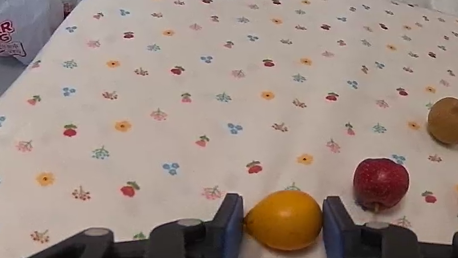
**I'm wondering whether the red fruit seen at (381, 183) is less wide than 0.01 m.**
No.

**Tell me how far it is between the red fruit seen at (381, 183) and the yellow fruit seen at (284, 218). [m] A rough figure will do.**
About 0.05 m.

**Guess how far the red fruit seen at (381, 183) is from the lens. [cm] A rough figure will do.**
About 18 cm.

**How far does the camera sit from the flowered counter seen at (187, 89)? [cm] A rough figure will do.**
About 22 cm.

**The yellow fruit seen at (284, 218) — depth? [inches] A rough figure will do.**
About 6 in.

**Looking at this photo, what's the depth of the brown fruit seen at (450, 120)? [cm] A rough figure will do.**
About 23 cm.

